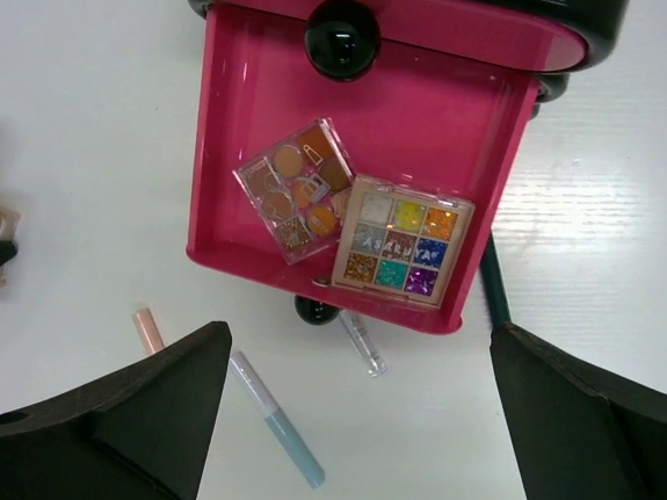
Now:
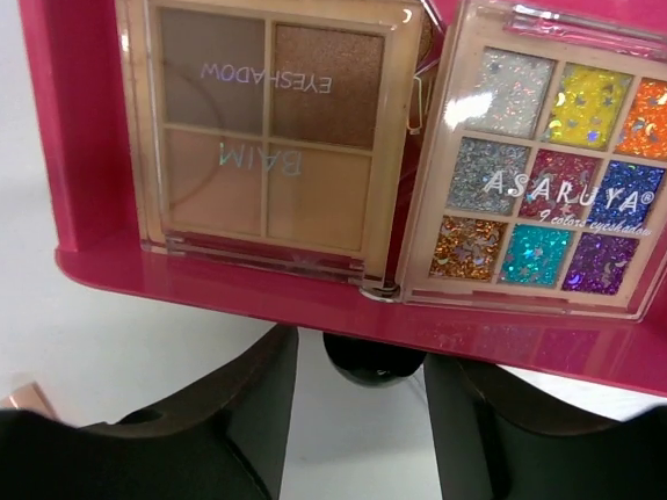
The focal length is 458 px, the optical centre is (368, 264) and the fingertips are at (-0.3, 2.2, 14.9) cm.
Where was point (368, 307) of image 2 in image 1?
[316, 287]
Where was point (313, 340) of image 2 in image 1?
[289, 298]
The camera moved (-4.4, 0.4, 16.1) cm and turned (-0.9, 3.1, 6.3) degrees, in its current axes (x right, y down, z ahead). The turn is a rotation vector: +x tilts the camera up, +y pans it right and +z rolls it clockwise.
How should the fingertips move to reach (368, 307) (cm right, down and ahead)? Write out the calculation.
Match in image 1: (316, 287)
Lens distortion: small
Corrected for the turn = (316, 287) rotated by (0.9, -3.1, -6.3) degrees = (293, 287)
Parallax in x = 293 - 368 = -75 px
Pixels from centre = 293 - 368 = -75 px
Depth = (focal length * move right - pixels from centre * move ahead) / parallax = (458 * (-4.4) - (-75) * 16.1) / (-75) = (-2015.2 - (-1207.5)) / (-75) = -807.7 / (-75) = 10.8 cm
Right of the camera = (x - centre x) * depth / focal length = (368 - 368) * 10.8 / 458 = 0.0 cm
Down from the camera = (y - centre y) * depth / focal length = (307 - 264) * 10.8 / 458 = 1.0 cm
From the fingertips = (right, down, depth) - fingertips = (0.0, 1.0, 10.8) - (-0.3, 2.2, 14.9) = (0.3, -1.2, -4.1) cm
Would the fingertips close on that exact spot? no
